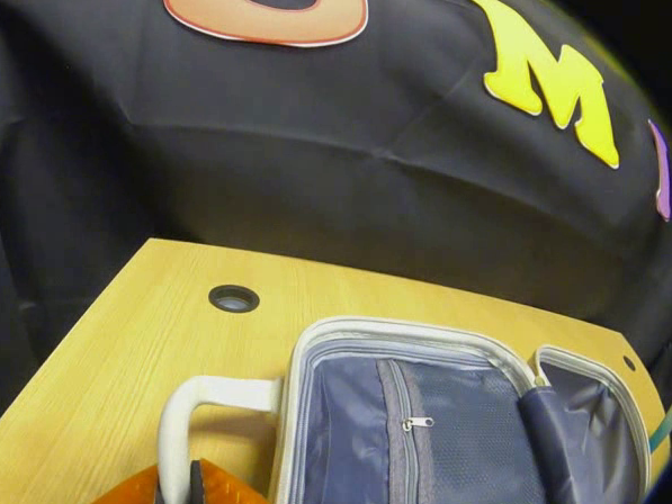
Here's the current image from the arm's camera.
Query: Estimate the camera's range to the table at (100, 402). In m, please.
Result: 0.155 meters
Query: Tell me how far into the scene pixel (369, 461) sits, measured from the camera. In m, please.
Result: 0.158 meters
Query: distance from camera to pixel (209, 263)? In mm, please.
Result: 399 millimeters
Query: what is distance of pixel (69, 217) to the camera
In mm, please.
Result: 386 millimeters
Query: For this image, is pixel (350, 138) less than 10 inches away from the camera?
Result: No
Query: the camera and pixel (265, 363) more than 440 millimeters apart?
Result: No
